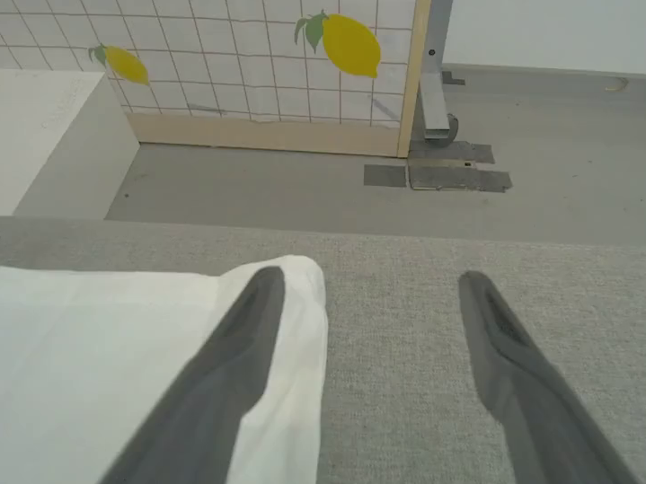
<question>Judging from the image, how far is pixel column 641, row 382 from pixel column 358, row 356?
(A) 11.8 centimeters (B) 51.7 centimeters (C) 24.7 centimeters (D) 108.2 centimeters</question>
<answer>A</answer>
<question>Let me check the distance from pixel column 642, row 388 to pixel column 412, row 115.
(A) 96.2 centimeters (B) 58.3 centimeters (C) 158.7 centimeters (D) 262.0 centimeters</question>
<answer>B</answer>
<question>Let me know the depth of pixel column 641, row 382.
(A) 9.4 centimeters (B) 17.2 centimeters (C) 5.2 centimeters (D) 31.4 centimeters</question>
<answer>B</answer>
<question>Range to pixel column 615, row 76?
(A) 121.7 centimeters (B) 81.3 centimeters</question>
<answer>B</answer>
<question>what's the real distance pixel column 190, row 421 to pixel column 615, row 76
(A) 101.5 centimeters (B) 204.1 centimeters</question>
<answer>A</answer>
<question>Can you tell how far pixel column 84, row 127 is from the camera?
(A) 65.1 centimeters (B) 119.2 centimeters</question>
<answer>A</answer>
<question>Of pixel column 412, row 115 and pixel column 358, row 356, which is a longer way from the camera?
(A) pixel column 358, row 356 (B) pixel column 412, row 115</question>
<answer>B</answer>
